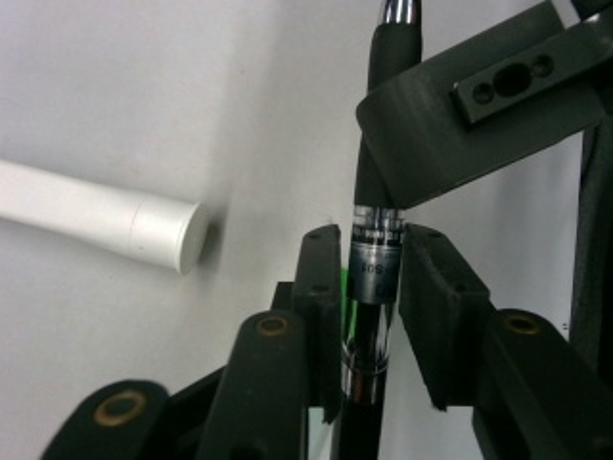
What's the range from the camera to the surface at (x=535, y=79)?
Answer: In this image, the depth of the surface at (x=535, y=79) is roughly 6.6 cm.
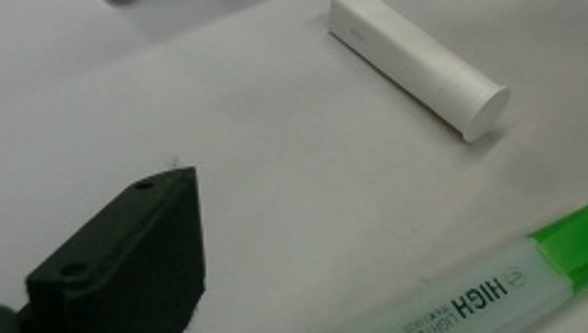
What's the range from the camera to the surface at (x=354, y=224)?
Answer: In this image, the depth of the surface at (x=354, y=224) is roughly 18.2 cm.
